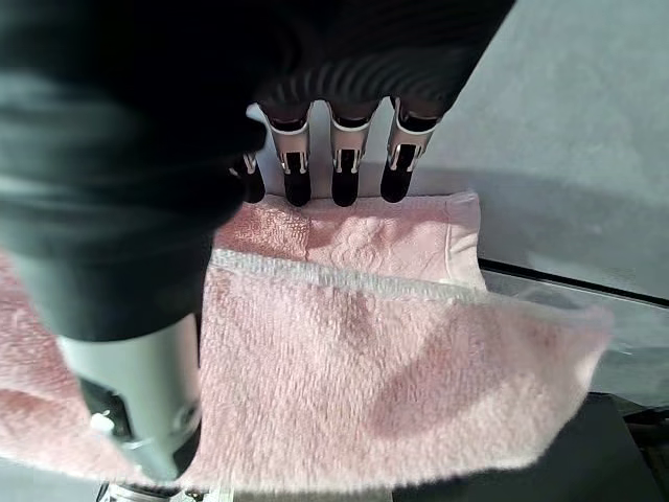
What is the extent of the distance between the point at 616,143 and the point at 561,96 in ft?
0.165

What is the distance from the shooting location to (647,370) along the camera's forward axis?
414mm

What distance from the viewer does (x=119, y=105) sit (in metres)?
0.042

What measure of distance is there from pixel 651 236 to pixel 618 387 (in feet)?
1.181

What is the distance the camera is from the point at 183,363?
0.067 metres

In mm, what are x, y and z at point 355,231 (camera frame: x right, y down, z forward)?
(23, -21, 197)

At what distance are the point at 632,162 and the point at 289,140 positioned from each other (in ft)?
0.638

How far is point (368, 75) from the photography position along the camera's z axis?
0.248 ft

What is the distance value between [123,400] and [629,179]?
267 mm

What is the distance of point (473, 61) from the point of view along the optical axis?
0.262ft

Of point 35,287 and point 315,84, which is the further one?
point 315,84

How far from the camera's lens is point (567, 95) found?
0.155 meters

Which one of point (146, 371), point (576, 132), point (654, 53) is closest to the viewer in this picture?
point (146, 371)

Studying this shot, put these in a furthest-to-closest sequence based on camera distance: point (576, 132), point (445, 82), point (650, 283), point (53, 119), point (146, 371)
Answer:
point (650, 283), point (576, 132), point (445, 82), point (146, 371), point (53, 119)

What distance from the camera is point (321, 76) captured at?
7.3 centimetres

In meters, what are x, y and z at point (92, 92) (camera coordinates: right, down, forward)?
(-0.028, -0.021, 0.040)

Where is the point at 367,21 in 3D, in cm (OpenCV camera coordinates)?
(0.9, -4.5, 6.1)

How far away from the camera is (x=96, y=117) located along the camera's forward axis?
0.136 ft

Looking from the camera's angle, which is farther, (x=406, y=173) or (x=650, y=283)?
(x=650, y=283)

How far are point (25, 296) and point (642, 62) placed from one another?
286 mm

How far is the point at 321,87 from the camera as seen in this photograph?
0.079m

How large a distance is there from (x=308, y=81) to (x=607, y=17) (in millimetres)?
143

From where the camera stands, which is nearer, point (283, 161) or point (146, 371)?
point (146, 371)
